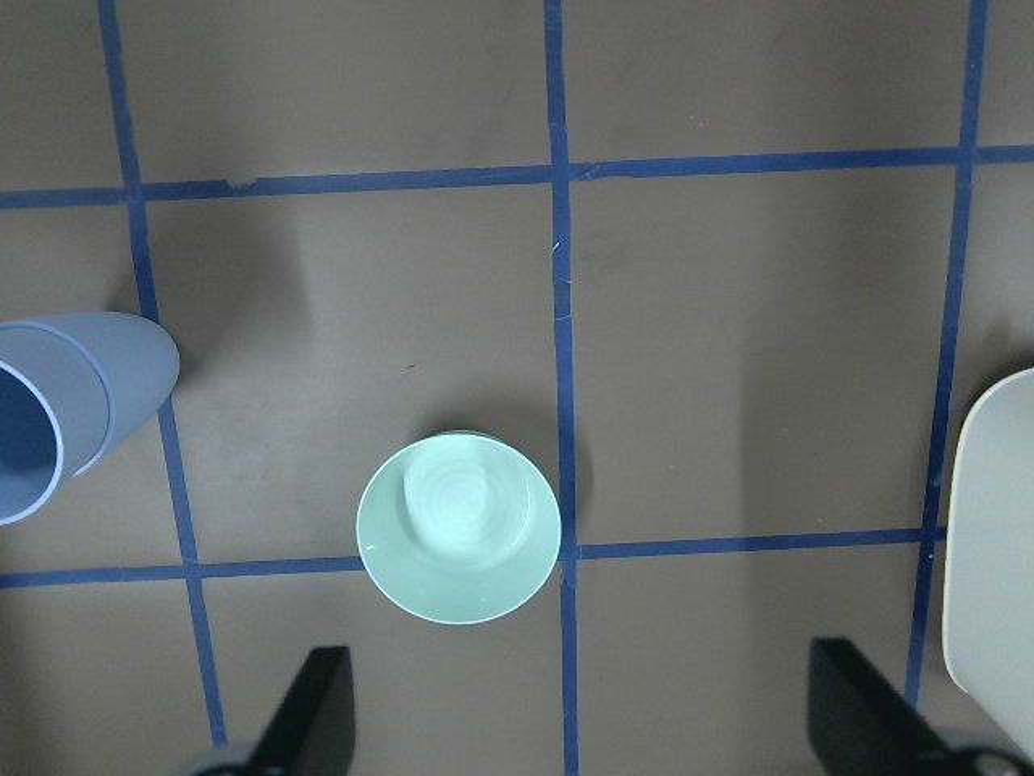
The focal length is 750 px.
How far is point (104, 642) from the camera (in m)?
0.497
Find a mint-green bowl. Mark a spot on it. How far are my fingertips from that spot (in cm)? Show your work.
Where the fingertips would meet: at (576, 660), depth ~ 16.0 cm
Mint-green bowl: at (458, 524), depth ~ 47.8 cm
Ahead = object depth - fingertip depth = 47.8 - 16.0 = 31.8 cm
Right of the fingertips ~ -5.1 cm
Down from the fingertips ~ 2.8 cm
Distance = sqrt(ahead**2 + right**2 + down**2) = sqrt(31.8**2 + (-5.1)**2 + 2.8**2) = 32.3 cm
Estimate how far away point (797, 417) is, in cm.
47.0
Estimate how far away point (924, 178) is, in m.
0.436
